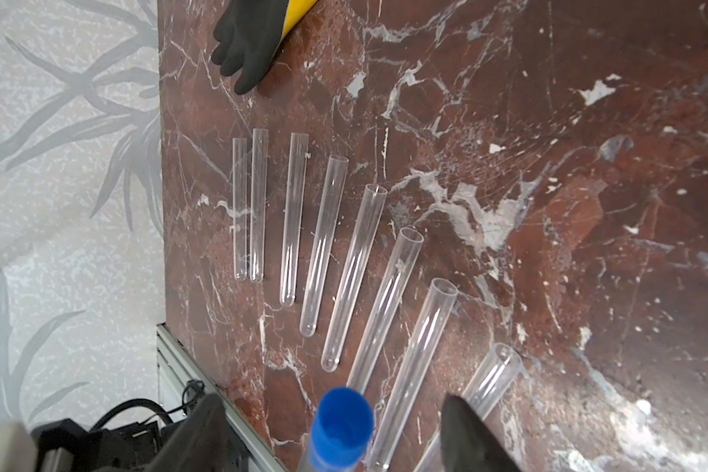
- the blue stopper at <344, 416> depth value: 10.5 cm.
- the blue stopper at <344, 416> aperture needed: 1.5 cm.
